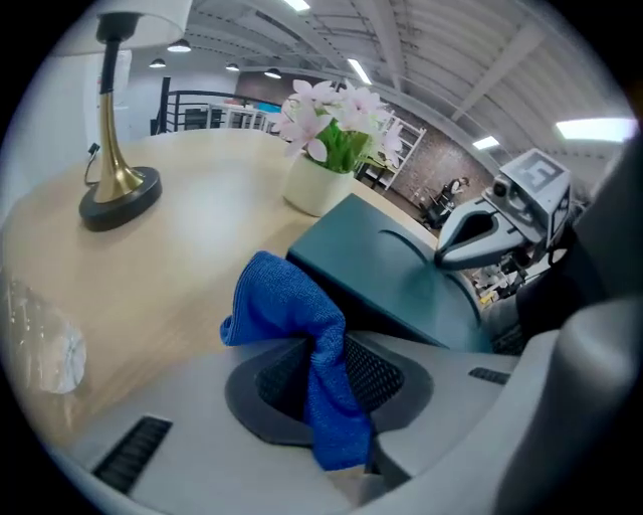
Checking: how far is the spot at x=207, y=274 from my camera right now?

approx. 122 mm

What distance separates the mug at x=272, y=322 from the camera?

I can't tell, because I don't see any mug.

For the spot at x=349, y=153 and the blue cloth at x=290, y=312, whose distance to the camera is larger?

the spot at x=349, y=153

